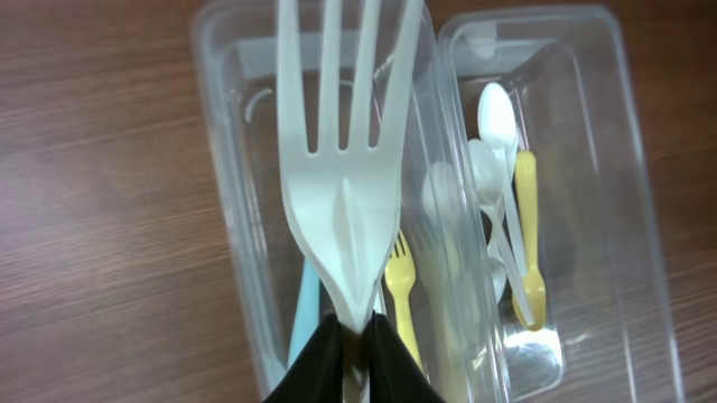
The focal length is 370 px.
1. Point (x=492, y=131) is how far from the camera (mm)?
Roughly 308mm
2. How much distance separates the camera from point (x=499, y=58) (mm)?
Roughly 281mm
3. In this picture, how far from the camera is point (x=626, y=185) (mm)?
Roughly 360mm
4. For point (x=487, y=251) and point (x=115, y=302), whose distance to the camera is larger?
Point (x=487, y=251)
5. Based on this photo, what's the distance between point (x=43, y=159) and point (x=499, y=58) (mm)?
Roughly 341mm
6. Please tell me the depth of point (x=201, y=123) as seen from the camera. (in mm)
Roughly 275mm
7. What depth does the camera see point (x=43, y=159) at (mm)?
Roughly 251mm
